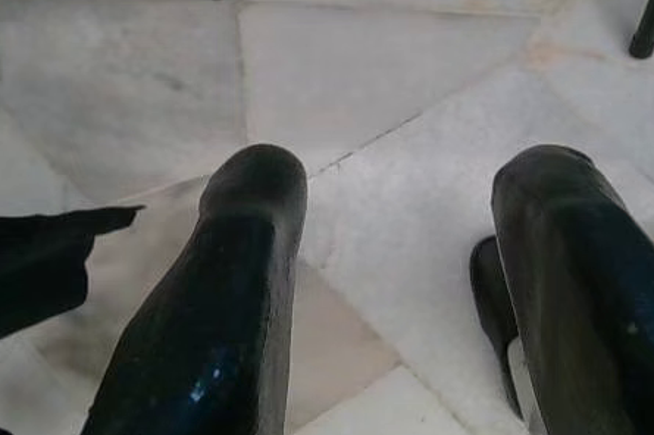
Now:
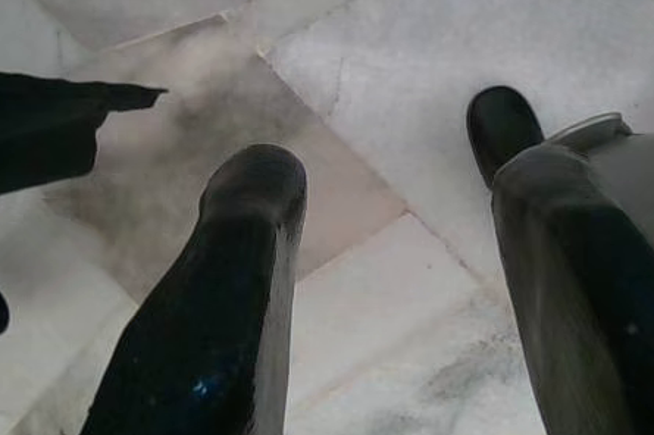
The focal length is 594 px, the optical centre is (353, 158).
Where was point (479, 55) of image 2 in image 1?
[465, 210]
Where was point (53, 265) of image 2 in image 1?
[45, 417]
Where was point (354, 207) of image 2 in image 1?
[348, 360]
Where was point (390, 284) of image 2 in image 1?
out of view
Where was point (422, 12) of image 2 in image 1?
[410, 170]
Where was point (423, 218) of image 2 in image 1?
[416, 370]
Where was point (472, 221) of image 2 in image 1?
[464, 373]
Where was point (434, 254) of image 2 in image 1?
[427, 408]
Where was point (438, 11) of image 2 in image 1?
[425, 169]
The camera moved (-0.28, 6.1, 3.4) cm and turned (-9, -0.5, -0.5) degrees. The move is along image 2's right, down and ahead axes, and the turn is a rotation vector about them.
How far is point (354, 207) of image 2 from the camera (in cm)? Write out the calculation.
Match in image 1: (348, 360)
Lens distortion: small
With the camera's turn undone = (348, 360) rotated by (9, 0.5, 0.5) degrees = (352, 260)
Parallax in y = 260 - 207 = 53 px
Pixels from centre = 260 - 158 = 102 px
Depth = (focal length * move down - pixels from centre * move ahead) / parallax = (594 * 6.1 - 102 * 3.4) / 53 = (3623.4 - 346.8) / 53 = 3276.6 / 53 = 61.8 cm
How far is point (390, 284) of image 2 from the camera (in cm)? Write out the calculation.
Match in image 1: out of view, so can't triangulate
Estimated depth: about 61.7 cm
